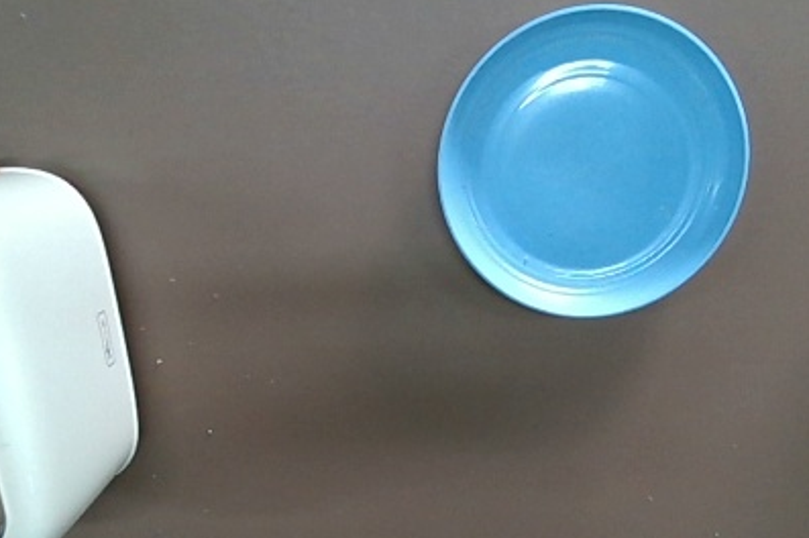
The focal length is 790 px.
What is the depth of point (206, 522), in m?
0.61
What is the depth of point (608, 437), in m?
0.58
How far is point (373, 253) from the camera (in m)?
0.55
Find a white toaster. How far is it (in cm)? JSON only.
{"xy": [33, 353], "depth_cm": 43.6}
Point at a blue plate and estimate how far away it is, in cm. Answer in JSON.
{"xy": [594, 159], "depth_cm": 52.4}
